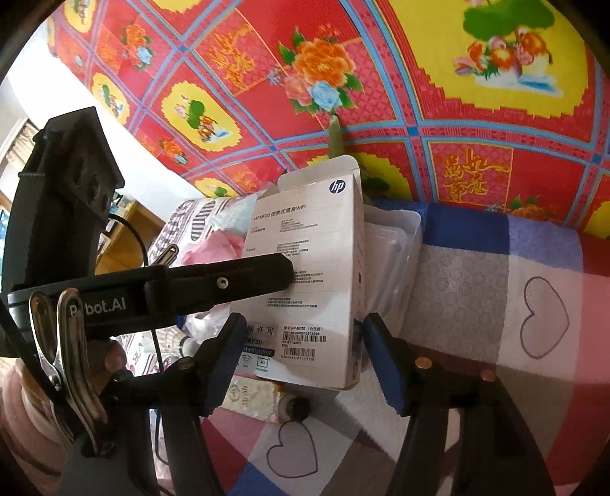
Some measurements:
Tell me how far into the scene pixel <271, 209> sits, measured from the camera. Report lengths in inches. Format: JSON -> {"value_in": 6.7}
how far apart pixel <312, 458> and pixel <290, 126>
Report lengths in inches. Format: JSON -> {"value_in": 10.9}
Is pixel <201, 304> more in the foreground than pixel <153, 245>? Format: JSON -> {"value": true}
